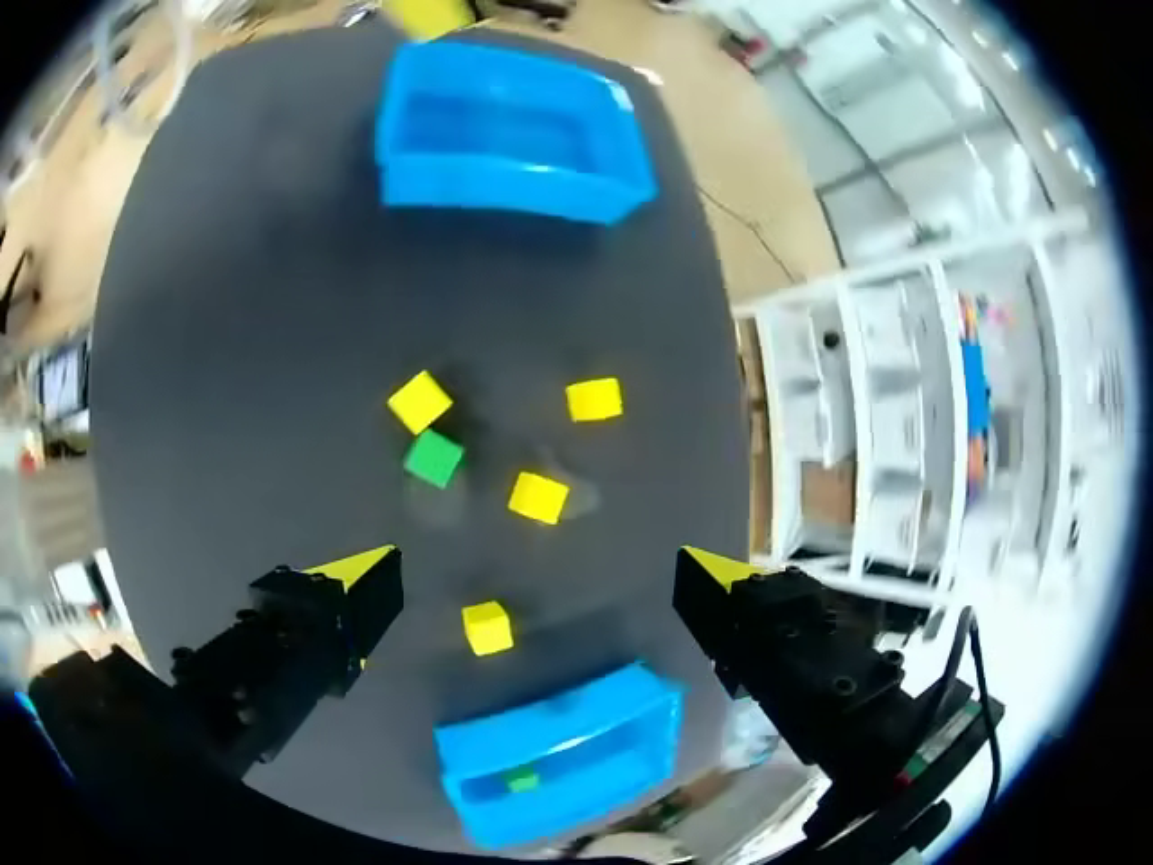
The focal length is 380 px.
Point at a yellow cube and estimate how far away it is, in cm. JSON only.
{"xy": [418, 404], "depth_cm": 23.7}
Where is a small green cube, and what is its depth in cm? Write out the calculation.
Pixel: (435, 458)
Edges: (422, 478), (444, 438)
Size in pixels = sqrt((444 - 422)**2 + (478 - 438)**2) = 46 px
Actual size ~ 3.1 cm
Distance from the camera = focal length * actual size / size in pixels = 380 * 3.1 / 46 = 25.6 cm
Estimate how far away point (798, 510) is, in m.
1.347
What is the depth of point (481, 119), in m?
0.288
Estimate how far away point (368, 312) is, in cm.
25.1
